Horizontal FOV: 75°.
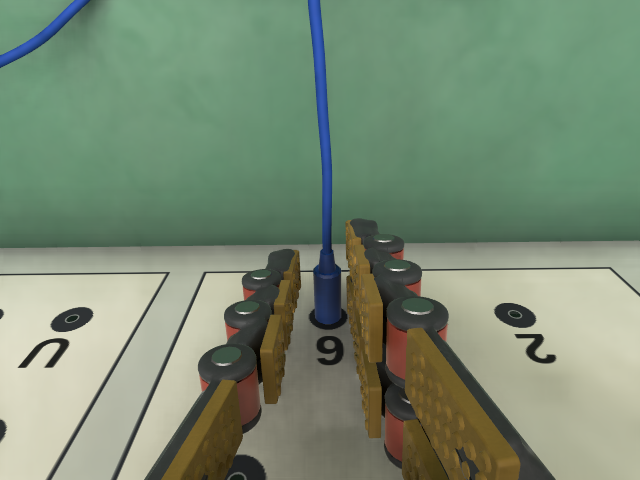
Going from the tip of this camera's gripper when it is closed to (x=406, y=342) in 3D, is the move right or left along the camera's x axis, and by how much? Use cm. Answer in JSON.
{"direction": "right", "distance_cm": 1.9}

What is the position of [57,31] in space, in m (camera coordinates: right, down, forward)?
(-0.120, -0.096, 0.190)

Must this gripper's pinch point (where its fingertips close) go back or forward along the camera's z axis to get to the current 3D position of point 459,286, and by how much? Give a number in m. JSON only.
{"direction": "forward", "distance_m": 0.052}

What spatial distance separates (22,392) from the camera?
0.537ft

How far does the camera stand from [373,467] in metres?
0.135

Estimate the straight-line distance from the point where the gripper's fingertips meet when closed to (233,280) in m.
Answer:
0.078

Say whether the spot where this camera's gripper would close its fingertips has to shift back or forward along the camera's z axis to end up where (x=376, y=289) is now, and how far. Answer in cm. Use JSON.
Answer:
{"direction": "back", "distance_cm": 5.4}

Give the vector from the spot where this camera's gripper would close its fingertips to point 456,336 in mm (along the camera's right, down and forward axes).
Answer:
(61, 25, 19)

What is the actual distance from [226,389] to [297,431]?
0.203 feet

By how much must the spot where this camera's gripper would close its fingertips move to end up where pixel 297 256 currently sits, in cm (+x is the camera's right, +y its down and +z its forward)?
(-1.1, -1.2, 1.3)

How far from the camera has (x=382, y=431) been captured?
14.6 cm

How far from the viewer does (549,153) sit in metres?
0.232

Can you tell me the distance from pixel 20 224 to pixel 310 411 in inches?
8.69

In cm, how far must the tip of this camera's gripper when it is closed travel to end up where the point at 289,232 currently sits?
9.5

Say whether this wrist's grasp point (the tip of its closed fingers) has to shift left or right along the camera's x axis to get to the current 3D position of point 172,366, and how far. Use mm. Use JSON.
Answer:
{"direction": "left", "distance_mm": 63}

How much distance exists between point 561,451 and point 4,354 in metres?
0.225

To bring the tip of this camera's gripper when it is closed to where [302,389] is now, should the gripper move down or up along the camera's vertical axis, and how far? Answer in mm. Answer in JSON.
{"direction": "down", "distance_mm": 40}

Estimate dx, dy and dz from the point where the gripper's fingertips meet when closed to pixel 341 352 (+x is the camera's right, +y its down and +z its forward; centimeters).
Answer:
(0.8, 3.0, 1.2)

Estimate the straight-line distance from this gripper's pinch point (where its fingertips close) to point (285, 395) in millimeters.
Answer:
45

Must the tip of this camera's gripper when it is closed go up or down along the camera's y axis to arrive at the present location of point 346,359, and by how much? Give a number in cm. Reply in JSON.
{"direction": "down", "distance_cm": 3.2}
